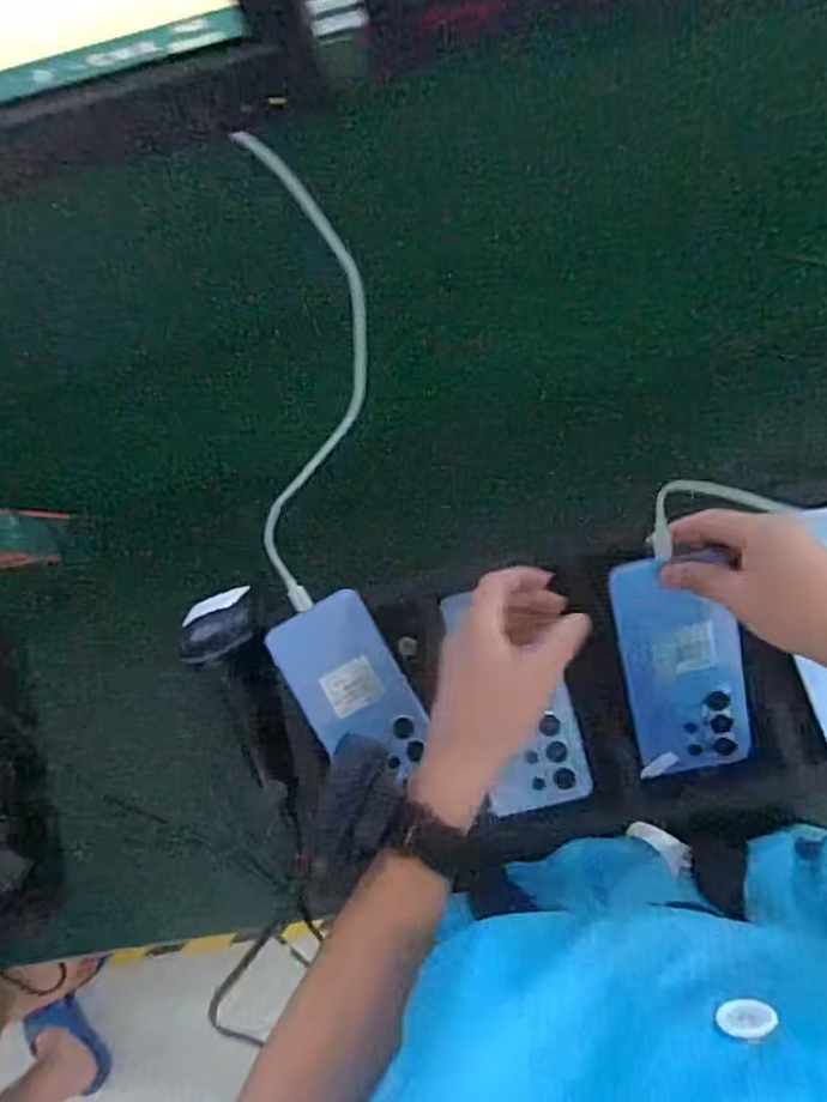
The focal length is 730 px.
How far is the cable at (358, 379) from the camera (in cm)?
46.0
